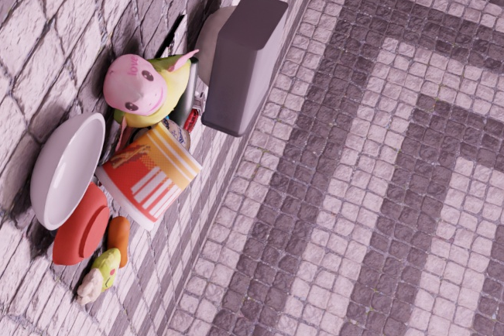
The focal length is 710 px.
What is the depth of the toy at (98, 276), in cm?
127.5
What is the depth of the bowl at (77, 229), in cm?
97.3
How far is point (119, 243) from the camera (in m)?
1.317
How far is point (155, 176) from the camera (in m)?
1.002
